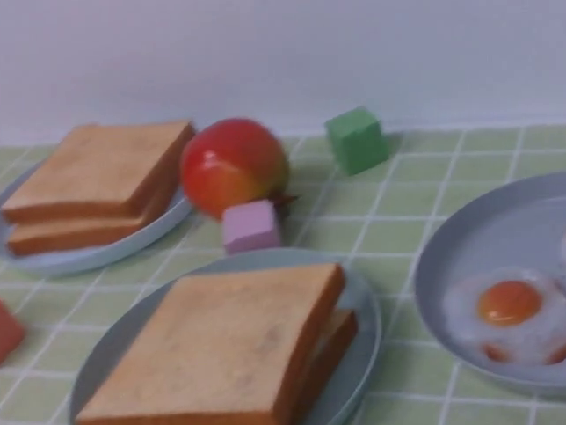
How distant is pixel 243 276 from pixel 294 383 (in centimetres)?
10.0

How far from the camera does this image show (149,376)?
447 mm

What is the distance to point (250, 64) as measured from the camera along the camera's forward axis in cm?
69.5

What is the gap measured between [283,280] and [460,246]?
4.85 inches

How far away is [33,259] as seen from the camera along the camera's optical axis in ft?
2.17

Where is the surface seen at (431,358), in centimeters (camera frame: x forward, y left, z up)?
(45.2, -8.5, -8.5)

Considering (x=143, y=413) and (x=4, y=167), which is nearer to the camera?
(x=143, y=413)

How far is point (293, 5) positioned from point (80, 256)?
0.25 m

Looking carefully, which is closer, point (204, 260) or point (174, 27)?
point (204, 260)

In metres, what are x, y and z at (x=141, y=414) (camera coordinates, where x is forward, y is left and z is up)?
(0.420, 0.072, -0.103)

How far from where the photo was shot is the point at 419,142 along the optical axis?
641mm

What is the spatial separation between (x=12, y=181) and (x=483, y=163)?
1.458 feet

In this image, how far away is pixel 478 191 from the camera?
1.858ft

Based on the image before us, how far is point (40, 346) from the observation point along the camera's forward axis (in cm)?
57.6

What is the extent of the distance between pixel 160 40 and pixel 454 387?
1.382ft

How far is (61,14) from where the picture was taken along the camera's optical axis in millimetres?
735

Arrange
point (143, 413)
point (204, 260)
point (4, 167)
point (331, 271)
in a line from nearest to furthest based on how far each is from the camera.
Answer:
point (143, 413) → point (331, 271) → point (204, 260) → point (4, 167)

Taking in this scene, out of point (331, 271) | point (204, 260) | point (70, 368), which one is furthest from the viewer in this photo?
point (204, 260)

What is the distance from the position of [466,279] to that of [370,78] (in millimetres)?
233

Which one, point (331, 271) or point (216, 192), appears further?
point (216, 192)

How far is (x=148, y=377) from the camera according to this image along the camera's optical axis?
446mm

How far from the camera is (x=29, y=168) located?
808 millimetres

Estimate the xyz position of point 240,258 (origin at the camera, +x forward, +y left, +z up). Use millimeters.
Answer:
(553, 29, -31)
